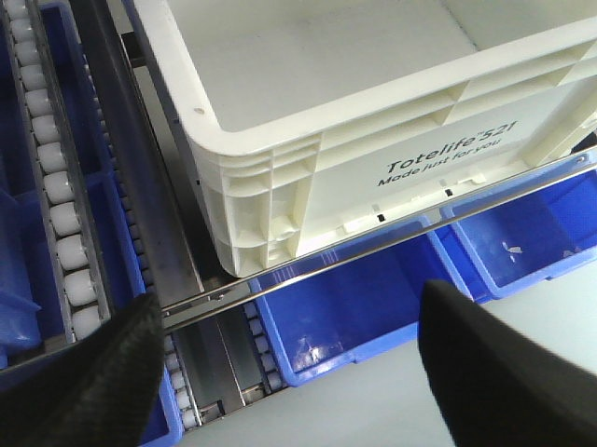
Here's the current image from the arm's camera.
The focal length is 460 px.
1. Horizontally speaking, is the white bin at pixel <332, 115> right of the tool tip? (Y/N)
Y
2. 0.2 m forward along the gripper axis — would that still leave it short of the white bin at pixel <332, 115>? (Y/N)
N
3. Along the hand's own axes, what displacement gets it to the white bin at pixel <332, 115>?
right: 0.025 m, up: 0.027 m and forward: 0.130 m
